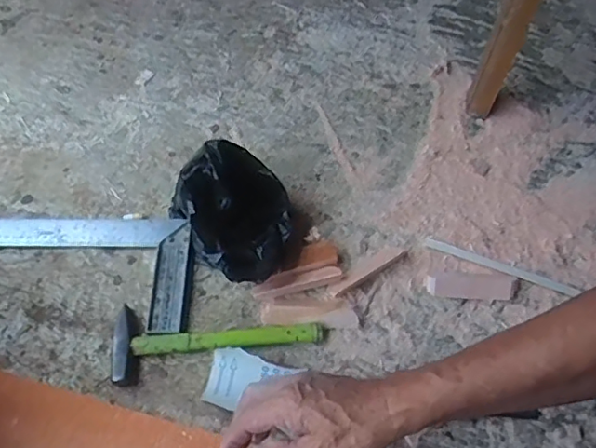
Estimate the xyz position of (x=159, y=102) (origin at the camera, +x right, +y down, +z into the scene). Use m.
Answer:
(-0.207, -0.180, 0.830)

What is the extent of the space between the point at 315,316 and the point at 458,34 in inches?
21.79

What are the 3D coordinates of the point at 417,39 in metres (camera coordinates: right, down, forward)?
(0.194, -0.299, 0.918)

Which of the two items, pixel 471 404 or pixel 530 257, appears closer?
pixel 471 404

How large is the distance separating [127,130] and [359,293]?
16.09 inches

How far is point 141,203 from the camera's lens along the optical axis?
74.1 centimetres

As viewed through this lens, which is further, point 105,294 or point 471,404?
point 105,294

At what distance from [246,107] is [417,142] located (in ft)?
0.835

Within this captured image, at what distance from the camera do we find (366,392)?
429 millimetres

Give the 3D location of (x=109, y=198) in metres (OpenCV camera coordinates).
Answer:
(-0.254, -0.034, 0.744)

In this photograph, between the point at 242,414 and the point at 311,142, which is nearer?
the point at 242,414

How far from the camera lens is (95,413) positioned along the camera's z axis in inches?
22.43

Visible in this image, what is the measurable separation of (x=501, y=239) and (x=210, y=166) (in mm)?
384

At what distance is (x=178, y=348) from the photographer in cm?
62.5

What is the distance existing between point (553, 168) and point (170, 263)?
54.0 centimetres

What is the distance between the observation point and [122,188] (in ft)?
2.475

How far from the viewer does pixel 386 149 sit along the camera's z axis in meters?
0.796

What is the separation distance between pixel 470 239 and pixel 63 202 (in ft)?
1.768

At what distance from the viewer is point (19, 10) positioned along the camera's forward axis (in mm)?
926

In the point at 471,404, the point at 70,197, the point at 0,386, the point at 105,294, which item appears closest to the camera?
the point at 471,404

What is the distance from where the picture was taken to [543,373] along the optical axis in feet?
1.310

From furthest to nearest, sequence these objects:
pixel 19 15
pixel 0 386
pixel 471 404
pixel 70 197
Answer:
pixel 19 15 > pixel 70 197 > pixel 0 386 > pixel 471 404

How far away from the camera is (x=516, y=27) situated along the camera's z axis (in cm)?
70.7
